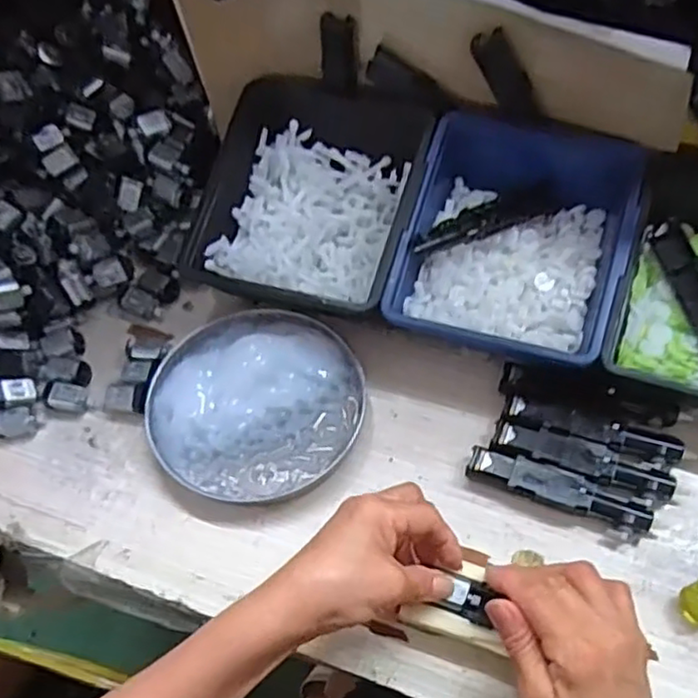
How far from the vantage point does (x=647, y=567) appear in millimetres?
385

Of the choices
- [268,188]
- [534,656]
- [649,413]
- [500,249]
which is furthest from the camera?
[268,188]

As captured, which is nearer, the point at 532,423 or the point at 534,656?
the point at 534,656

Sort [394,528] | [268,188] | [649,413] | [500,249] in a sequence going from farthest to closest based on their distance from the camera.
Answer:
[268,188], [500,249], [649,413], [394,528]

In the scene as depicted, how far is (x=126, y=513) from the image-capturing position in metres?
0.446

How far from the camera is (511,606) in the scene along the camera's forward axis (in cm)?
31.8

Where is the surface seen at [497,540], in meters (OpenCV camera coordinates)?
(0.096, 0.124, 0.405)

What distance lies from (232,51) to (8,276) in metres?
0.221

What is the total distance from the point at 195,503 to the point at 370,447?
12.3cm

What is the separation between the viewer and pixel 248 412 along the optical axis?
18.08 inches

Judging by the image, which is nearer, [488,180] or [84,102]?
[488,180]

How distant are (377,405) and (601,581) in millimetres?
198

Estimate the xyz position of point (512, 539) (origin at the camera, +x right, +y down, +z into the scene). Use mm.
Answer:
(107, 124, 405)

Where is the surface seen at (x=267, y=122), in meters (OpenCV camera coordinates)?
(-0.056, -0.162, 0.545)

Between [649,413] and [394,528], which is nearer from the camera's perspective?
[394,528]

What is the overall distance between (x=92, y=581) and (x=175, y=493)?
76 mm

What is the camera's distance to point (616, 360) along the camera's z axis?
0.415m

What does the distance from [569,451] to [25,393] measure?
0.372m

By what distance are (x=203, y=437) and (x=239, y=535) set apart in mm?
73

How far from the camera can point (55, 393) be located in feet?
1.602

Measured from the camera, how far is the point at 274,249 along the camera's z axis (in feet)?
1.661

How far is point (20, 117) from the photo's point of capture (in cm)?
56.6

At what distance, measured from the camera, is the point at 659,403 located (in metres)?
0.430
